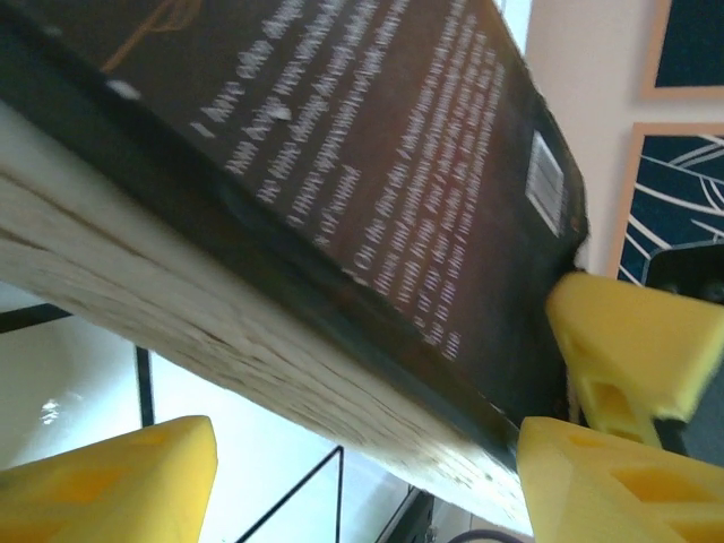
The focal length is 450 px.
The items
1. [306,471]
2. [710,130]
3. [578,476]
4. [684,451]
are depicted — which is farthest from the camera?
[710,130]

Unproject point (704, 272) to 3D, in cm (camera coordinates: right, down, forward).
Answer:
(14.0, -0.1, 18.0)

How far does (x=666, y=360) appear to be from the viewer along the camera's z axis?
0.10m

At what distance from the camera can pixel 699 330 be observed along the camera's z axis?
0.10 meters

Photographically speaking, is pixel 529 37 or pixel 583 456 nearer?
pixel 583 456

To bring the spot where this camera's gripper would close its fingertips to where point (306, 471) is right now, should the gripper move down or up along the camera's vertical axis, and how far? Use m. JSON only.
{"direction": "down", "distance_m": 0.048}

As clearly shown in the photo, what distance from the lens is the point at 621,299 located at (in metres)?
0.11

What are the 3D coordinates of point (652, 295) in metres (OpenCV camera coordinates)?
(0.072, 0.005, 0.110)

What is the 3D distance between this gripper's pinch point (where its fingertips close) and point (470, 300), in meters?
0.04

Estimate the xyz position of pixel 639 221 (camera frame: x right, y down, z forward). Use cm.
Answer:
(27.1, -5.1, 43.0)

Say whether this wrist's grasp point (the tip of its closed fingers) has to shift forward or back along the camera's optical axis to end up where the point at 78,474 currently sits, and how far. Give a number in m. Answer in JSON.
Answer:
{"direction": "back", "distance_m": 0.022}

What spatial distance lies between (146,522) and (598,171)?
47.6cm

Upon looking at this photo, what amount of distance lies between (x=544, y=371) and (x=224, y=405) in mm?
94

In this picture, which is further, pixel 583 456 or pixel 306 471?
pixel 306 471

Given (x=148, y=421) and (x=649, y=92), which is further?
(x=649, y=92)

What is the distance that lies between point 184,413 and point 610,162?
44.8 centimetres

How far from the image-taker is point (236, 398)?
0.14m

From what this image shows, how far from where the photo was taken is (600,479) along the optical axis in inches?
2.59

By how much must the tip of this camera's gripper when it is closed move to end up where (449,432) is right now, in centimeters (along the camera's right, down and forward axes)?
(1.8, -0.1, 0.1)

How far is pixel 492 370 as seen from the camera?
3.99 inches

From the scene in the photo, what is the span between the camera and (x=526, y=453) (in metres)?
0.09

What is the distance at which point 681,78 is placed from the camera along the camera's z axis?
1.301 ft

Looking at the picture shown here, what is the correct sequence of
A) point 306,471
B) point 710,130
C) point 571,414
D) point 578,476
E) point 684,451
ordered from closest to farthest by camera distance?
point 578,476 < point 684,451 < point 571,414 < point 306,471 < point 710,130

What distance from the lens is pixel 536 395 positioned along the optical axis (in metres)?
0.11

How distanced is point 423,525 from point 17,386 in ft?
1.06

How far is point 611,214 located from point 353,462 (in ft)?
1.19

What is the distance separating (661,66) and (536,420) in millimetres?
449
